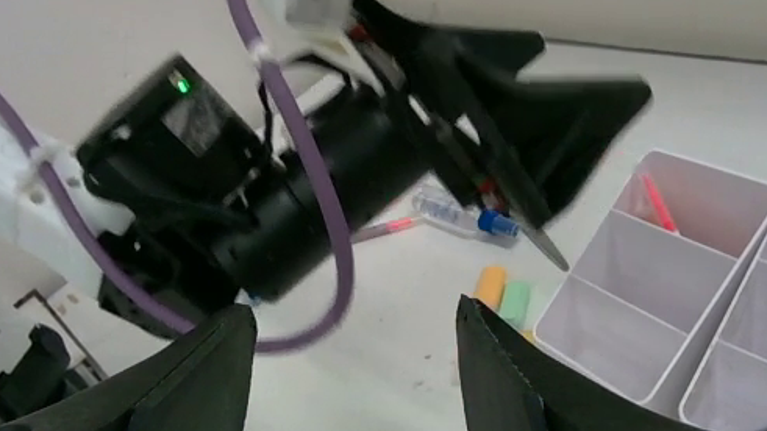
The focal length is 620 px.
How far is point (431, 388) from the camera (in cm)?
51.7
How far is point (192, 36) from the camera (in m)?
0.892
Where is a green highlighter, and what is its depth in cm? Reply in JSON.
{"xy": [514, 306], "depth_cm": 52.9}
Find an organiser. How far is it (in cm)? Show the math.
Pixel: (683, 280)
Edge pixels: (593, 240), (727, 305)
Size in the image = √((727 − 593)² + (305 − 240)²) = 149 px
Actual size ≈ 9.8 cm
Depth = focal length × actual size / size in the image = 620 × 9.8 / 149 = 40.8 cm
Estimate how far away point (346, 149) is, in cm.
27.8
